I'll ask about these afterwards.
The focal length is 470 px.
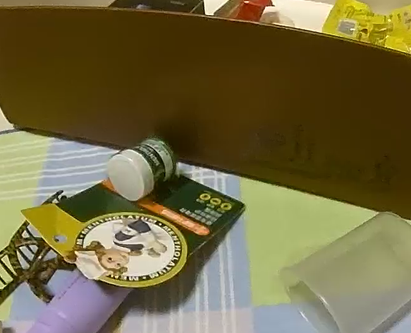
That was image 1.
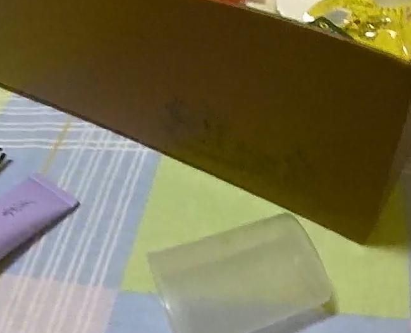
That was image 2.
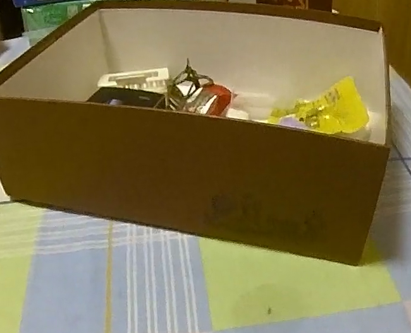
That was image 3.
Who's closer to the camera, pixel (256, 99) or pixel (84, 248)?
pixel (84, 248)
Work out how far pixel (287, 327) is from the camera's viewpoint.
around 33.8 cm
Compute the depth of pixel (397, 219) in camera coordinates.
around 42.6 cm
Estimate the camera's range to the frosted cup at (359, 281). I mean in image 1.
around 24.2 cm
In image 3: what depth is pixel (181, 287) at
around 37.4 cm
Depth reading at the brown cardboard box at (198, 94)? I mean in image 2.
around 24.9 cm
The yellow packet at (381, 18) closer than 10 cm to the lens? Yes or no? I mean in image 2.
no
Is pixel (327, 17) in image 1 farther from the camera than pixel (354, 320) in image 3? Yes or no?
yes
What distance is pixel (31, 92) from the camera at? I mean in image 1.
around 35.2 cm
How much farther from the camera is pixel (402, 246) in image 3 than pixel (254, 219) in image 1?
9.0 cm
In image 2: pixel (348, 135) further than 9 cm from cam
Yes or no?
yes
